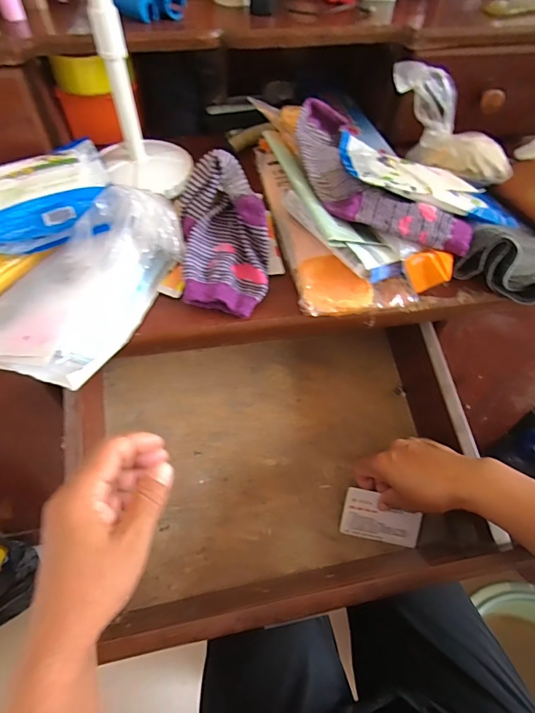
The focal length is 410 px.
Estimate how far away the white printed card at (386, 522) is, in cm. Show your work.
Opposite edges: (342, 508), (421, 525)
Real size ~ 8.9 cm
Apparent size = sqrt((421 - 342)**2 + (525 - 508)**2) = 81 px
Distance = focal length * real size / apparent size = 410 * 8.9 / 81 = 45.0 cm
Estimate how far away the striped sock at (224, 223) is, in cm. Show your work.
Opposite edges: (222, 149), (228, 314)
Real size ~ 14.5 cm
Apparent size = sqrt((228 - 222)**2 + (314 - 149)**2) = 165 px
Distance = focal length * real size / apparent size = 410 * 14.5 / 165 = 36.0 cm
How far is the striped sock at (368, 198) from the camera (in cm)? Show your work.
Opposite edges: (300, 112), (466, 254)
Real size ~ 20.8 cm
Apparent size = sqrt((466 - 300)**2 + (254 - 112)**2) = 218 px
Distance = focal length * real size / apparent size = 410 * 20.8 / 218 = 39.1 cm
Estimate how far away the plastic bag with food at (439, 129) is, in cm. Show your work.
Opposite edges: (396, 63), (485, 187)
Real size ~ 16.6 cm
Apparent size = sqrt((485 - 396)**2 + (187 - 63)**2) = 153 px
Distance = focal length * real size / apparent size = 410 * 16.6 / 153 = 44.5 cm
